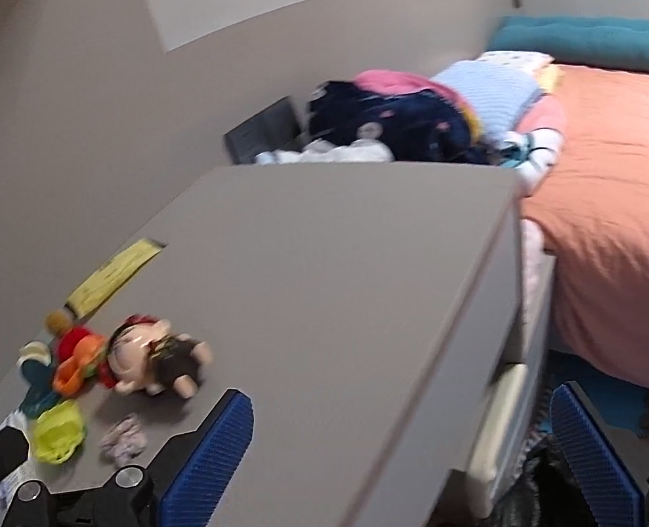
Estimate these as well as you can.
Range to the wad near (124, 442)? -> It's roughly 25 centimetres from the lens.
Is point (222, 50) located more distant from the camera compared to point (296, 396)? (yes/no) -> yes
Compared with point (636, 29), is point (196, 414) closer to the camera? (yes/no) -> yes
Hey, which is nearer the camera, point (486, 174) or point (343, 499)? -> Looks like point (343, 499).
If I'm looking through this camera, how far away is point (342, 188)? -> About 44 centimetres from the camera.
